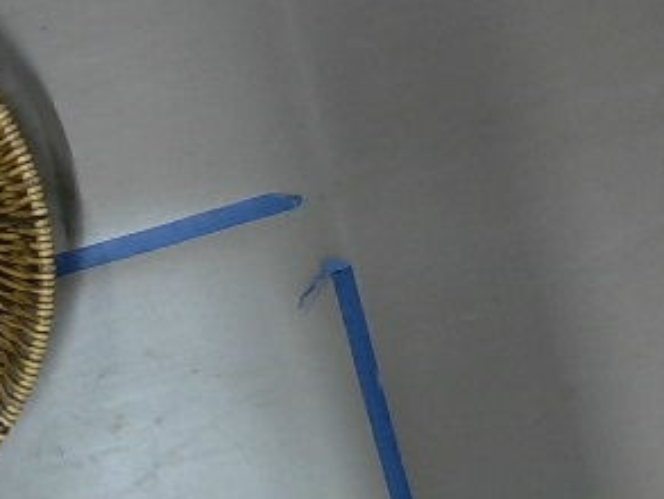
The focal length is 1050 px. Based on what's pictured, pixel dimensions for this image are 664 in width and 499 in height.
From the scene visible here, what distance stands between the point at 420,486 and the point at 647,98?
0.645 ft

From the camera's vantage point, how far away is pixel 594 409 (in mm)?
491

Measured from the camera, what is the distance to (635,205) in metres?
0.482

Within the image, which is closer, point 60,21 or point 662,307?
point 60,21

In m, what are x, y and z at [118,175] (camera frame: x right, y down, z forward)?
(-0.094, -0.033, 0.463)

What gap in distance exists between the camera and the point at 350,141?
0.469 metres

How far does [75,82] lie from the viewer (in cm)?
45.8

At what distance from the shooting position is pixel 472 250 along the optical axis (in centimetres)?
47.9

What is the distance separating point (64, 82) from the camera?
45.7 cm

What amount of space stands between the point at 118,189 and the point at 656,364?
0.831 feet

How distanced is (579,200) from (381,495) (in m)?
0.159

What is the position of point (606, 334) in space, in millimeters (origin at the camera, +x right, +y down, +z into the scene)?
(122, 39, 488)

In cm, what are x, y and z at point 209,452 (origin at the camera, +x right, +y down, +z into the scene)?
(-5.6, 9.4, 48.0)

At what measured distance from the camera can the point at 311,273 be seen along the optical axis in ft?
1.557

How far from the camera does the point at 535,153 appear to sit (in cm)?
47.6

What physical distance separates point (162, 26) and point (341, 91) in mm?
82

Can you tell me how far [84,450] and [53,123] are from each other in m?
0.150

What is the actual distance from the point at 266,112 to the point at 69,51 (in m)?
0.090

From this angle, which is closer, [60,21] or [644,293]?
[60,21]

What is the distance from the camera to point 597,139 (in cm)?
47.8
